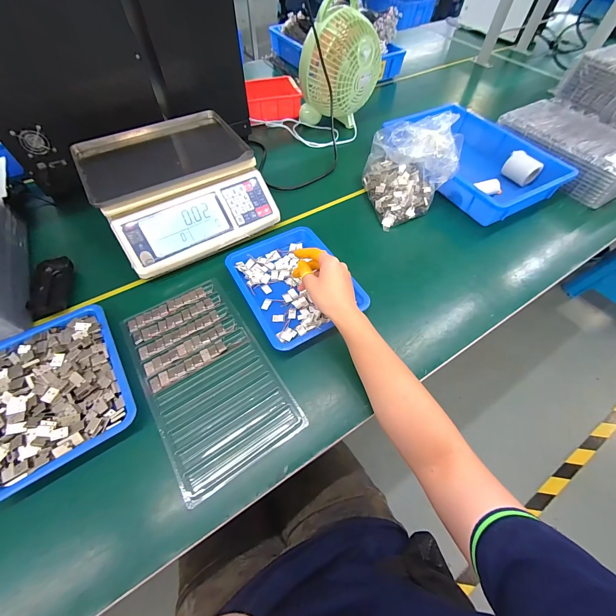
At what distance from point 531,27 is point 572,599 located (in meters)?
1.716

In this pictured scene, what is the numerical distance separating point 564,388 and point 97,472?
5.117 ft

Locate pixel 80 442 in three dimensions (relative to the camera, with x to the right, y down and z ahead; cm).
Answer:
(-28.0, 16.5, 35.1)

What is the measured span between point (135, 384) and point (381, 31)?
3.990 ft

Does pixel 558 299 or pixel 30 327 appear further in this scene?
pixel 558 299

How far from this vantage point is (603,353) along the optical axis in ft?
4.153

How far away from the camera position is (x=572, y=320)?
1.331 m

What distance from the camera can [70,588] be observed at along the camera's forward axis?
0.378 meters

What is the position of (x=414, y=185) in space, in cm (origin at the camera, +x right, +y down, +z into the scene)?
(22.9, -26.4, 61.4)

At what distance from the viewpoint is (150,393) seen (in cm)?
39.3

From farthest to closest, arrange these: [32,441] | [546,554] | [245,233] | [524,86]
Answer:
[524,86] → [245,233] → [32,441] → [546,554]

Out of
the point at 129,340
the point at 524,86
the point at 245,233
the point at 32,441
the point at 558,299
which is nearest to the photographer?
the point at 32,441

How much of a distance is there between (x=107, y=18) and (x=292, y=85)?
0.482 meters

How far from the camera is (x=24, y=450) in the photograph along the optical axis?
0.339 m

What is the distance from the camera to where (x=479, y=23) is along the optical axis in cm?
124.4

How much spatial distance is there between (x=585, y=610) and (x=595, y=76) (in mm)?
1021

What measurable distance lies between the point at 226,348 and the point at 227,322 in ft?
0.151

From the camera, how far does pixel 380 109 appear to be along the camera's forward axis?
1.059m

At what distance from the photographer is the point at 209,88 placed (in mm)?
637

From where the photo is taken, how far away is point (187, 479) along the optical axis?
34.2 centimetres

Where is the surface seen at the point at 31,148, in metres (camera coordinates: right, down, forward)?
(-0.508, -0.294, 0.525)

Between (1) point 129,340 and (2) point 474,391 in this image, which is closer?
(1) point 129,340

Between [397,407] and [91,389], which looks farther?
[91,389]
